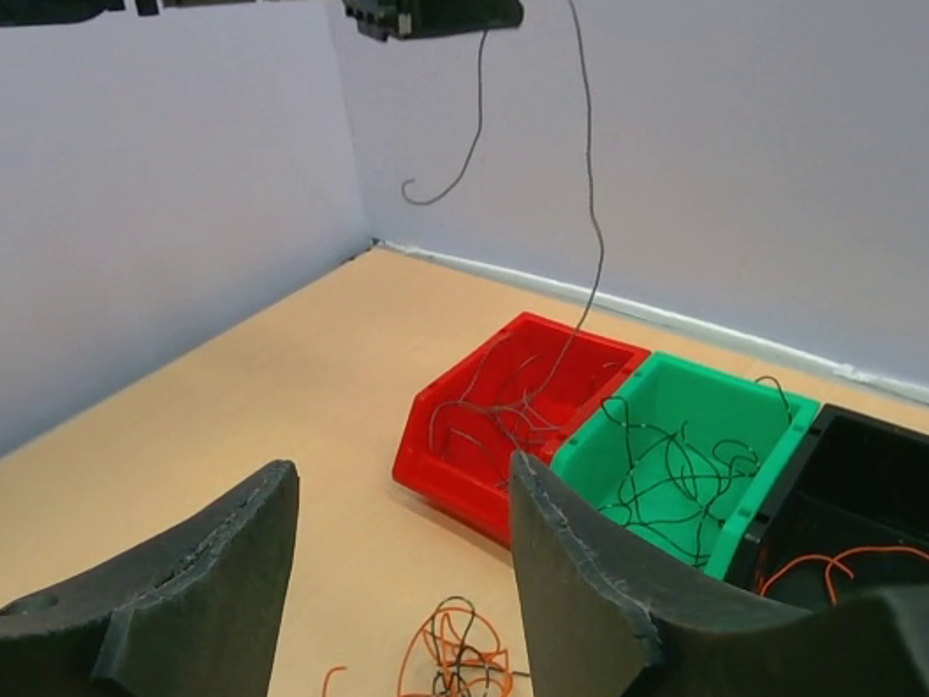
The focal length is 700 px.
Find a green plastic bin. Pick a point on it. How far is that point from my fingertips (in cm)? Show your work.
Where the fingertips would meet: pixel (401, 473), depth ≈ 14.9 cm
Green plastic bin: pixel (736, 426), depth ≈ 49.8 cm
Forward = object depth - fingertip depth = 49.8 - 14.9 = 34.9 cm
Right of the fingertips ≈ 22.8 cm
Down from the fingertips ≈ 1.2 cm
Distance = √(forward² + right² + down²) = √(34.9² + 22.8² + 1.2²) = 41.7 cm
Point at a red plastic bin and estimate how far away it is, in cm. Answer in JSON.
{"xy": [511, 396], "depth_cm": 59.1}
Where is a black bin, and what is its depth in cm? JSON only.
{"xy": [866, 483], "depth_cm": 45.4}
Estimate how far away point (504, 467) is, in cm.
55.3
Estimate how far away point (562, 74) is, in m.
0.665
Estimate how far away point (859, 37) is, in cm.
49.5
